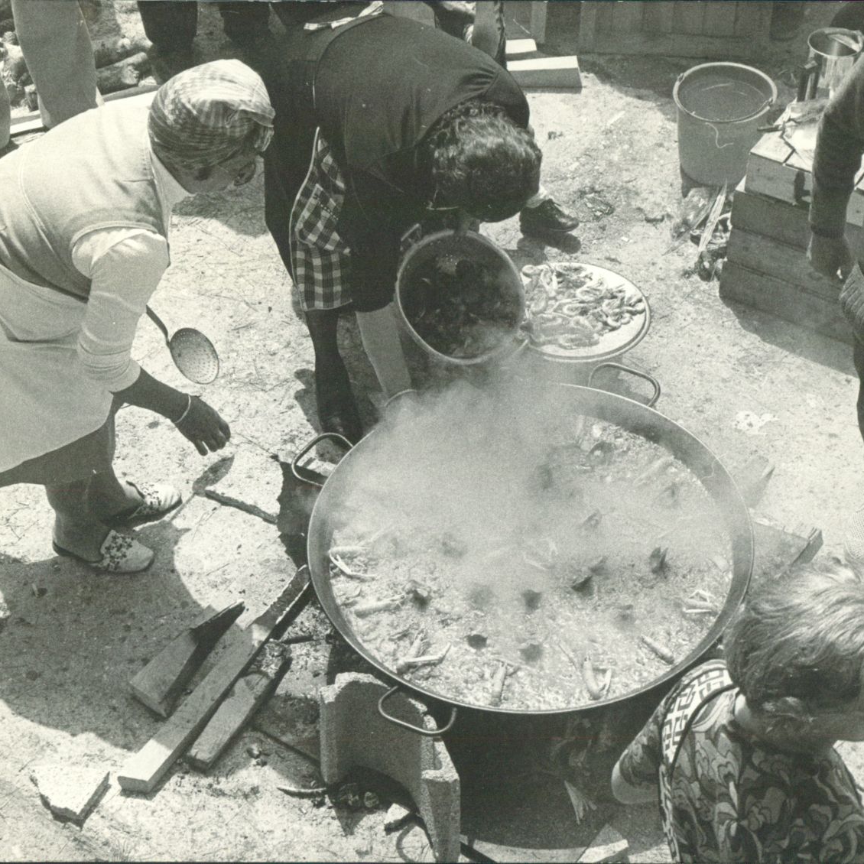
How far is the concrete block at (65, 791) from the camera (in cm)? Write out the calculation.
Opposite edges: (29, 776), (111, 776)
Real span ≈ 29.3 cm
Apparent span = 111 - 29 = 82 px
Focal length ≈ 1080 px
Depth = focal length · real span / apparent span = 1080 · 29.3 / 82 = 385.9 cm
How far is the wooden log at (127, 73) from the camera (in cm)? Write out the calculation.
Opposite edges: (97, 84), (150, 64)
Real span ≈ 38.1 cm
Apparent span = √((150 - 97)² + (84 - 64)²) = 57 px
Depth = focal length · real span / apparent span = 1080 · 38.1 / 57 = 721.9 cm
